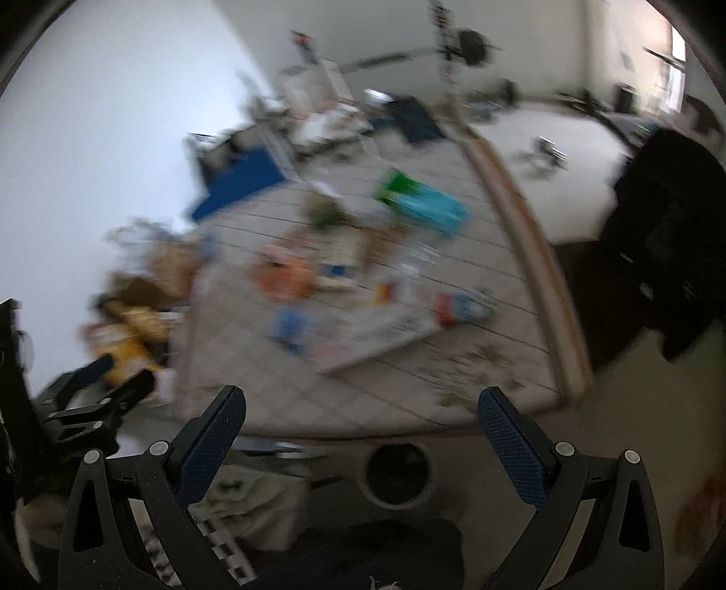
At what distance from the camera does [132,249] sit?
54.5 cm

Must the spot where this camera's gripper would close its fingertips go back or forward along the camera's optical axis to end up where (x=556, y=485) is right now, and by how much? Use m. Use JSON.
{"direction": "back", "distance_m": 0.078}

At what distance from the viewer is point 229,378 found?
0.529 meters

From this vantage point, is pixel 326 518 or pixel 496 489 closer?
pixel 496 489

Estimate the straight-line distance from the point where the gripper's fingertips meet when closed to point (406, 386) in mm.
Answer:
302

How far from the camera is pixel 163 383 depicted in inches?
21.40

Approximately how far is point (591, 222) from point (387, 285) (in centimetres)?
143.5

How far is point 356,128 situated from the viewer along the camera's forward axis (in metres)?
1.365

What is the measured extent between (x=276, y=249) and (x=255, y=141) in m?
0.744

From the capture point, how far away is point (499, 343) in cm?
39.3

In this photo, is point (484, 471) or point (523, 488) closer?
point (523, 488)

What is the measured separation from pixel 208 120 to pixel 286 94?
22.32 inches

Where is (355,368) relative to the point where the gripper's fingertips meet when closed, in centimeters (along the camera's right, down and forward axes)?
(-1.3, 6.3, 32.3)

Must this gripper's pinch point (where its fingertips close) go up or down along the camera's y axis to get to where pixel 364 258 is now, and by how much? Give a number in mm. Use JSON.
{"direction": "up", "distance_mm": 133}

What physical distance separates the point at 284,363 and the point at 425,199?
0.419 meters

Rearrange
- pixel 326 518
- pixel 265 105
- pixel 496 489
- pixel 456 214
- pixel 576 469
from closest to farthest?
pixel 576 469
pixel 456 214
pixel 496 489
pixel 326 518
pixel 265 105

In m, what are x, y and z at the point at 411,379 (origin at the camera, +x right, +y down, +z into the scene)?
(0.074, 0.109, 0.416)

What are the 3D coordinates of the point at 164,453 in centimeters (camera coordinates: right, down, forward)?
(-6.2, 4.5, 6.2)

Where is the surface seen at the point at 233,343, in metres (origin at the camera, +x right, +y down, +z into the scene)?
(-0.282, 0.077, 0.563)

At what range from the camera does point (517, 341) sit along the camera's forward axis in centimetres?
38.4

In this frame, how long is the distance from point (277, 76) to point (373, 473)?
8.890ft

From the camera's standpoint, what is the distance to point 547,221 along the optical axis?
1207 mm

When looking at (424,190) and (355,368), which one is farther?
(424,190)

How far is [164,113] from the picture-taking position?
2.575 feet

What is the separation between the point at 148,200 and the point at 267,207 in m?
0.566

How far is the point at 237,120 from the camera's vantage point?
134.7 centimetres

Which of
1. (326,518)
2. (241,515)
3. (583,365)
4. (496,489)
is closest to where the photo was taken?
(583,365)
